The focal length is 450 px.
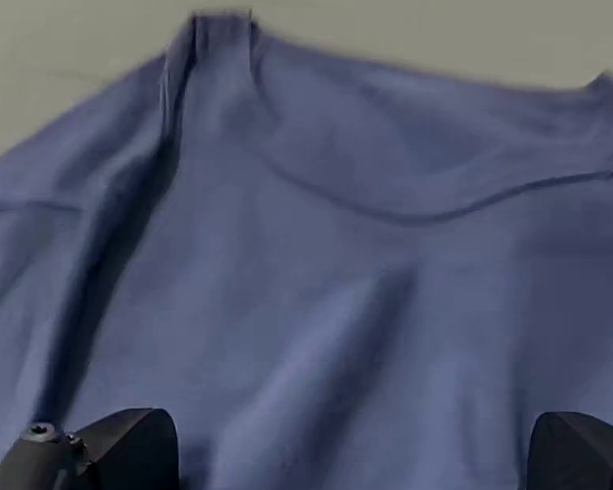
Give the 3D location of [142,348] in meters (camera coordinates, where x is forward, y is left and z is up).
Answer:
(0.153, 0.059, -0.037)

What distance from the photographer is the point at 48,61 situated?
0.747 ft

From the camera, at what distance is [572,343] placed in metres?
0.134

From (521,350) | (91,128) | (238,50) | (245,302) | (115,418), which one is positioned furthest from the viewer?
(238,50)

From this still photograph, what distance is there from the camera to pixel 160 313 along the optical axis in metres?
0.159

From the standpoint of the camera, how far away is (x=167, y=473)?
4.51 inches

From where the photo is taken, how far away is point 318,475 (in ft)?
0.402

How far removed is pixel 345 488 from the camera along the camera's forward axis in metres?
0.121

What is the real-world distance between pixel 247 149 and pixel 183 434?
0.122 metres

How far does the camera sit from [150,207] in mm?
185

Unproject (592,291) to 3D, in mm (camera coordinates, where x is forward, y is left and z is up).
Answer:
(143, -104, -19)

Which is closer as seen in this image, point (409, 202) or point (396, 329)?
point (396, 329)

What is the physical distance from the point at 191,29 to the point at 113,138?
0.248ft

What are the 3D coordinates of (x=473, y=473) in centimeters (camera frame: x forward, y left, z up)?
(11.5, -4.7, -6.8)

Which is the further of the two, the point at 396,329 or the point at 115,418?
the point at 396,329

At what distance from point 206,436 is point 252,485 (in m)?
0.022

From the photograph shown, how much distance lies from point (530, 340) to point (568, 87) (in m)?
0.122

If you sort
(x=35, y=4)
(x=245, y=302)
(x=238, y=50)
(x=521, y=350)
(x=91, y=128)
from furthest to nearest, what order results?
(x=35, y=4), (x=238, y=50), (x=91, y=128), (x=245, y=302), (x=521, y=350)

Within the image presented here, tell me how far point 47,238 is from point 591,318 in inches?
8.63

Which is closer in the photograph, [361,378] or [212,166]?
[361,378]

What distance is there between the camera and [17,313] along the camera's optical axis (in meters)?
0.135

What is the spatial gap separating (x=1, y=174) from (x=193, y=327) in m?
0.109

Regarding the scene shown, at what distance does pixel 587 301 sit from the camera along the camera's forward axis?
0.462ft
